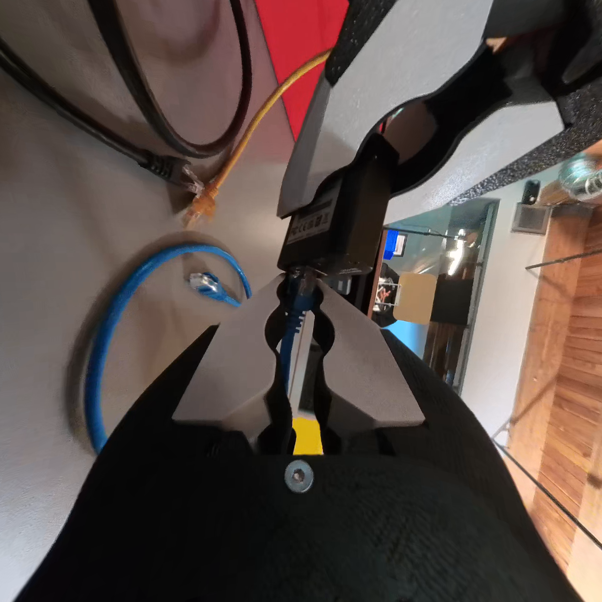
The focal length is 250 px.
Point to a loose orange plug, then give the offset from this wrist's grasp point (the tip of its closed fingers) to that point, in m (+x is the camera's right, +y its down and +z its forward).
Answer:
(203, 205), offset (-0.063, -0.049, 0.011)

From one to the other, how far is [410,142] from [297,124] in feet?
0.770

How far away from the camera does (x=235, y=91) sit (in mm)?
189

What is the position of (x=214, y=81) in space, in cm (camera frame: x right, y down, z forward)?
(-5.6, -14.4, 16.5)

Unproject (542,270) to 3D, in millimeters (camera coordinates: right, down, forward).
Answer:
(3247, -411, 3395)

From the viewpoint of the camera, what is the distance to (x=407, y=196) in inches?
4.20

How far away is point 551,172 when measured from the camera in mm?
3388

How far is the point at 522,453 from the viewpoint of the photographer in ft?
11.021

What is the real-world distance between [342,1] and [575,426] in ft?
14.749

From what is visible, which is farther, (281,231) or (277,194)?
(281,231)

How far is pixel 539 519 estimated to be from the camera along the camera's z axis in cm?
318.0

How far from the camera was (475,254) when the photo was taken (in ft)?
12.287

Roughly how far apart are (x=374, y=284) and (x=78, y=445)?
5.779 ft

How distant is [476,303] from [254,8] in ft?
14.100

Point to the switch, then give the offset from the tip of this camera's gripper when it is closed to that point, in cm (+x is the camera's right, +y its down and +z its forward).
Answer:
(335,228), offset (1.3, -1.4, -5.9)

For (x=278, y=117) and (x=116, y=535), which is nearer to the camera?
(x=116, y=535)

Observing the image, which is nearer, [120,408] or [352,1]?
[352,1]

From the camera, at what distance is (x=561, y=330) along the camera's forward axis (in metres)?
3.293

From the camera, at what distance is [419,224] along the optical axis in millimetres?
3839

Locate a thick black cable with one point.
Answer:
(162,166)
